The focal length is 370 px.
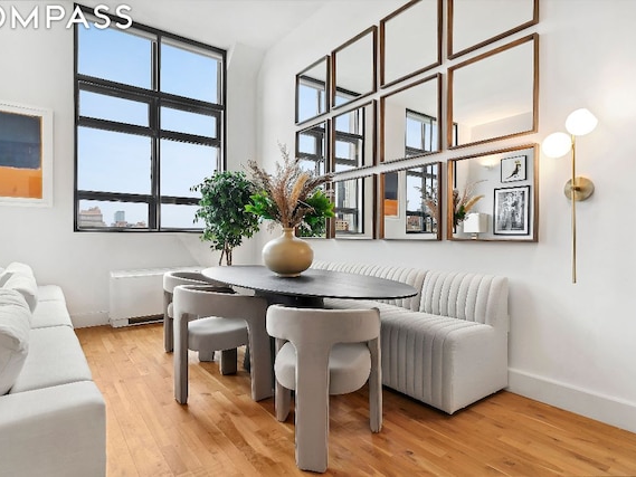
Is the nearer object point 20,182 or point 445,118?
point 445,118

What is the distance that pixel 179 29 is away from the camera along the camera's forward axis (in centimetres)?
480

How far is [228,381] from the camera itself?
8.86 feet

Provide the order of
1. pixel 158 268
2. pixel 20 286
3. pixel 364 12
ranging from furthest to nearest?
pixel 158 268
pixel 364 12
pixel 20 286

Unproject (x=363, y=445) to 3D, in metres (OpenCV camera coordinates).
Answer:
(0.24, 1.08, 1.92)

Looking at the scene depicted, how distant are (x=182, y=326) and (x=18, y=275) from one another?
146 cm

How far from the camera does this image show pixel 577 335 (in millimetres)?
2374

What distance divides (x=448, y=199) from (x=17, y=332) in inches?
114

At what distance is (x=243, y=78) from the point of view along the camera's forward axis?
18.1 feet

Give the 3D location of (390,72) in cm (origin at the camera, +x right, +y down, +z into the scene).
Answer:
(70, -162, 358)

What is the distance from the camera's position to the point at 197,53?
207 inches

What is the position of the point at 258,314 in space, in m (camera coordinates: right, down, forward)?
(-0.37, 0.48, 2.29)

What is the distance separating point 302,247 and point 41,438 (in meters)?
1.78

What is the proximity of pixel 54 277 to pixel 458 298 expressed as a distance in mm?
4261

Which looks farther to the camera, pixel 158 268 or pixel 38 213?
pixel 158 268

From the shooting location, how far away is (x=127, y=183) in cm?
467

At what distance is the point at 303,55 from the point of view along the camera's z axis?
4.73 m

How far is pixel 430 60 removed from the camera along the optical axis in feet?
10.6

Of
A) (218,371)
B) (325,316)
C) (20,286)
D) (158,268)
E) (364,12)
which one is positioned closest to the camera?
(325,316)

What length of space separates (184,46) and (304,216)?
12.9 ft

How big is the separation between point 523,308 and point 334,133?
2.67m

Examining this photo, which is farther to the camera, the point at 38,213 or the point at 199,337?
the point at 38,213

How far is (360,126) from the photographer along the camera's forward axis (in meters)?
3.93
